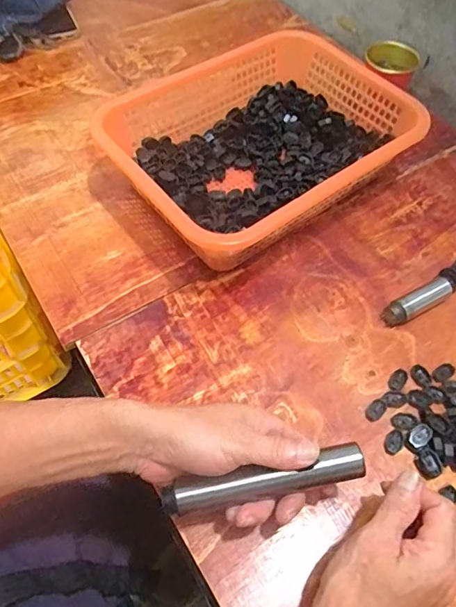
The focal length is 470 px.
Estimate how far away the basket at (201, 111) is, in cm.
57.1
